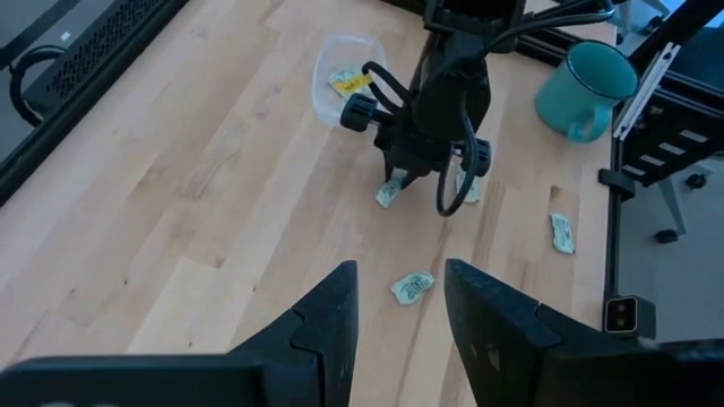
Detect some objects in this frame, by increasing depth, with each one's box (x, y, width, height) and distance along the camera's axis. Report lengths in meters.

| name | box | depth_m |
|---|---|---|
| teal mug | [535, 41, 104, 101] | 0.518 |
| clear plastic container | [311, 35, 76, 92] | 0.570 |

